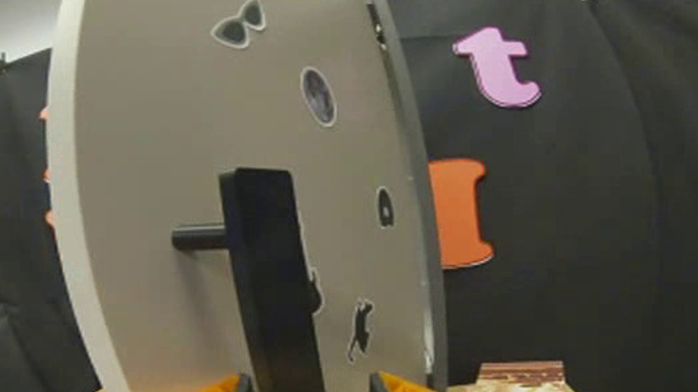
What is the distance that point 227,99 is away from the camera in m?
0.187

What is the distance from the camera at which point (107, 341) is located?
0.106m

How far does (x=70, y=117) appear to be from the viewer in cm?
10.9

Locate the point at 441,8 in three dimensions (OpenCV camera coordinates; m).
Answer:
(0.267, -0.586, 1.058)

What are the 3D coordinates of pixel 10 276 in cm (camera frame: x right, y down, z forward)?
(-104.2, 27.2, 99.1)

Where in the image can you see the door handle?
(272, 327)

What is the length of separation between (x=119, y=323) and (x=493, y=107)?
1061mm

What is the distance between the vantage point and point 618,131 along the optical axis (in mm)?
997

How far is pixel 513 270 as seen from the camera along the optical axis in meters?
1.003

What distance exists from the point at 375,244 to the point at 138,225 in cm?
22.5

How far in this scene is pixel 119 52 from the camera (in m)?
0.130

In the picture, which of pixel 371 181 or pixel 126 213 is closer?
pixel 126 213

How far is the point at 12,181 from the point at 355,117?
1238mm

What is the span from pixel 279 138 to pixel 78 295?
14.3 cm

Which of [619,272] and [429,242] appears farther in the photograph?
[619,272]

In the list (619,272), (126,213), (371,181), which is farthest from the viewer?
(619,272)

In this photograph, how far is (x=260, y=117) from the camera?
8.34 inches

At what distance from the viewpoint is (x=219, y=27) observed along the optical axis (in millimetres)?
191
